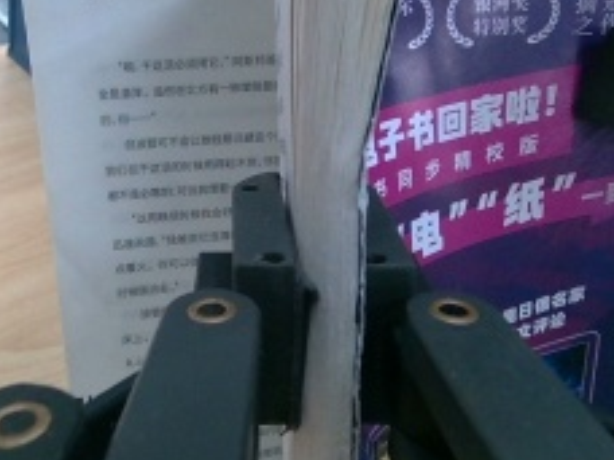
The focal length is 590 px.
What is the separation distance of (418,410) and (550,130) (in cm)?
10.2

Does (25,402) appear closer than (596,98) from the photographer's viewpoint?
Yes

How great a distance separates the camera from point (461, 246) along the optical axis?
0.146m

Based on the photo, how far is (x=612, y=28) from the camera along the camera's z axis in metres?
0.146

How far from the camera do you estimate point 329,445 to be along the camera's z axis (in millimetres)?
83

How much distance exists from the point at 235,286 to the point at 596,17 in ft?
0.385

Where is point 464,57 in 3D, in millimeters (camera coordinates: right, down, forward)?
(35, -39, 134)

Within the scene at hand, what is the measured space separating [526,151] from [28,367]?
0.217 m

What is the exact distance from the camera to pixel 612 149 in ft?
0.529

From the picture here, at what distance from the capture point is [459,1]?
0.449 feet

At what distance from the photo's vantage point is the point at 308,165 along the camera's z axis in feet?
0.279

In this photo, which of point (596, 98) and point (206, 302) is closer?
point (206, 302)

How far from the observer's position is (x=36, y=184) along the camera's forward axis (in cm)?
33.9

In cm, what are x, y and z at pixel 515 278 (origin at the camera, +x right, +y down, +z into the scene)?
(5.3, 1.3, 15.5)

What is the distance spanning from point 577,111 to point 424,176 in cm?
4.7

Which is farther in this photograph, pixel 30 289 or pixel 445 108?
pixel 30 289

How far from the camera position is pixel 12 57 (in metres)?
0.438

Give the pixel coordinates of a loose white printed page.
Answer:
(149,151)
